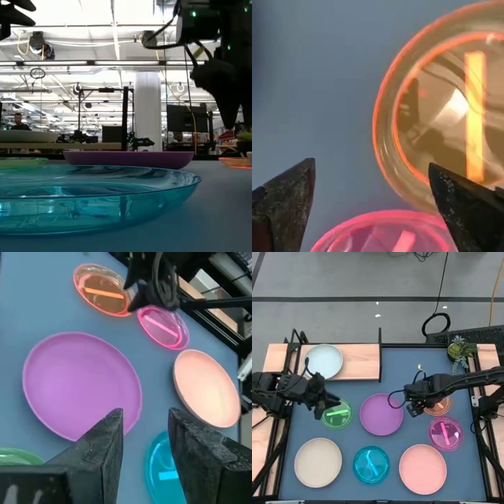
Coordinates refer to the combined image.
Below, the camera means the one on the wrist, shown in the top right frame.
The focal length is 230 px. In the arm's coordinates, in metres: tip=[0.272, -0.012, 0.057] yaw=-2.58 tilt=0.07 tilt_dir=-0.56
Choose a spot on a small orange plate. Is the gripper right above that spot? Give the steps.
Small orange plate: at (469, 101)
Where the gripper would land: (363, 128)
Gap right in the picture ≈ 0.074 m
Gap up in the picture ≈ 0.021 m
Picture right, in the arm's axes = (cos(yaw), sin(yaw)) = (cos(-2.58), sin(-2.58)) = (-0.846, -0.533)
Picture up, in the arm's axes = (-sin(yaw), cos(yaw)) = (0.533, -0.846)
Move = gap right × picture right + gap up × picture up = 0.074 × (-0.846, -0.533) + 0.021 × (0.533, -0.846) = (-0.051, -0.057) m
New position = tip + move = (0.272, -0.012) + (-0.051, -0.057) = (0.221, -0.069) m
Distance to move = √((-0.051)² + (-0.057)²) = 0.076 m
Lined up (within 0.02 m)? 0.076 ≥ 0.02, so no
